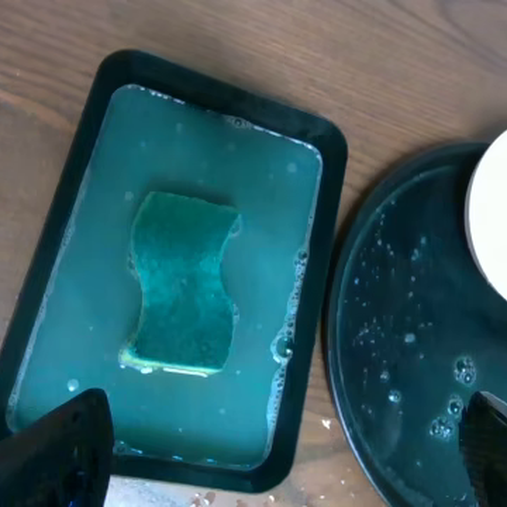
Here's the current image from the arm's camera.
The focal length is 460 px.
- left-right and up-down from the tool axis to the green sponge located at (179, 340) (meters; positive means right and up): [-0.071, -0.113]
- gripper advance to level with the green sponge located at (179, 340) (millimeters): 177
